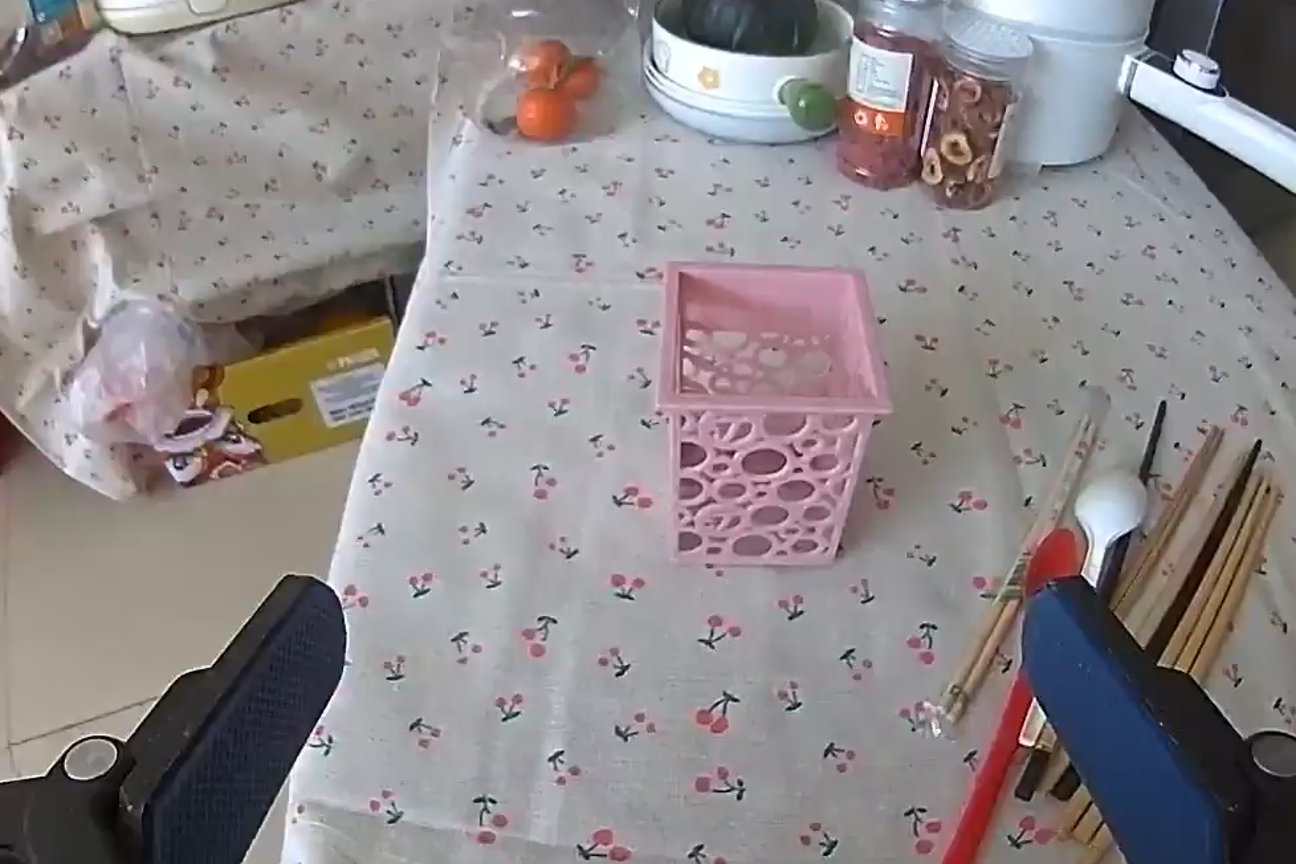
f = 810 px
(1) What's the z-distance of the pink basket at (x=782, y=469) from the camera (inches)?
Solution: Approx. 11.3 in.
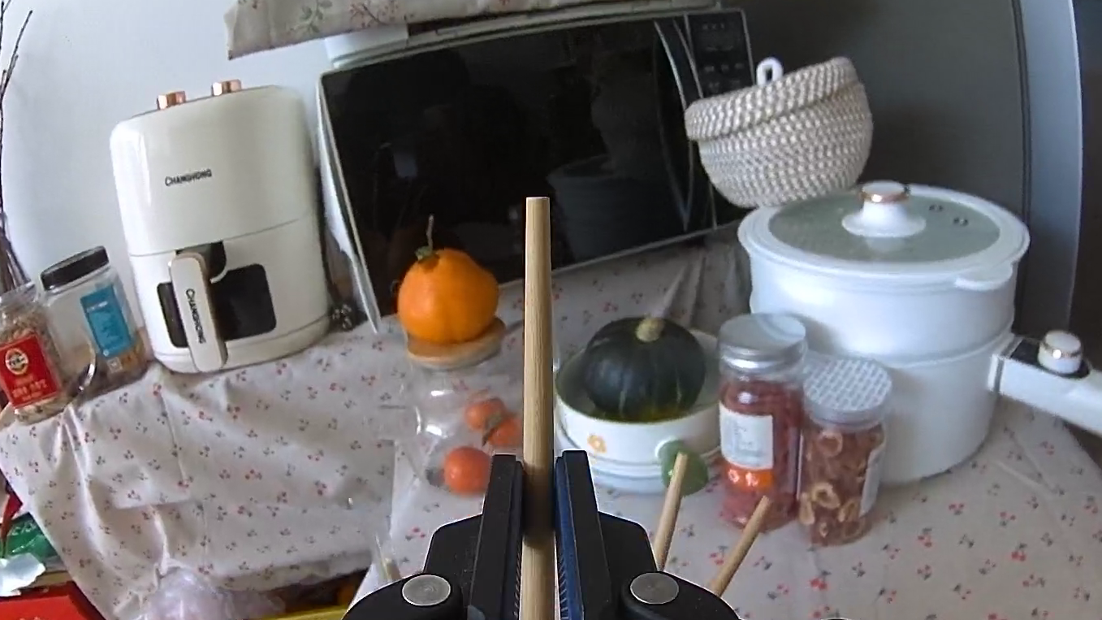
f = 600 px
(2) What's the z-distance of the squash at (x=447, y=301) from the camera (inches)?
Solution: Approx. 17.9 in.
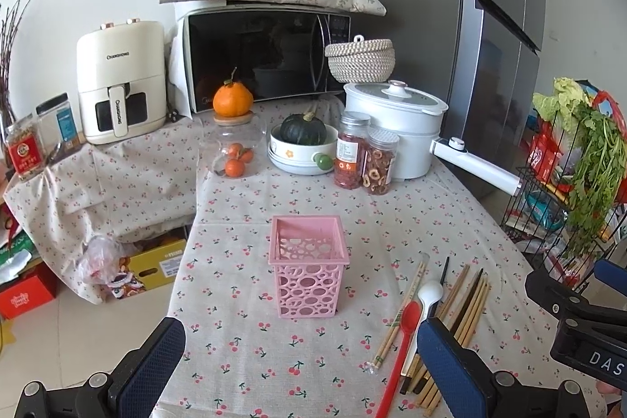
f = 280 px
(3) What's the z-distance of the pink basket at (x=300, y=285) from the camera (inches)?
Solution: Approx. 11.4 in.
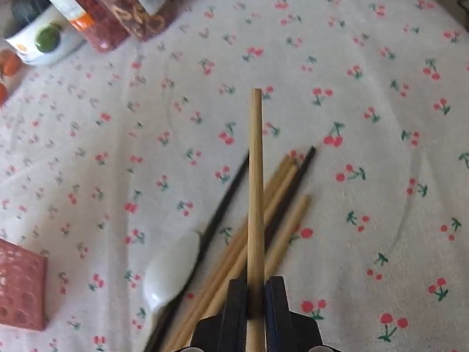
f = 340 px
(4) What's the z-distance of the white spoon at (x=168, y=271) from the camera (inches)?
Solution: Approx. 7.7 in.
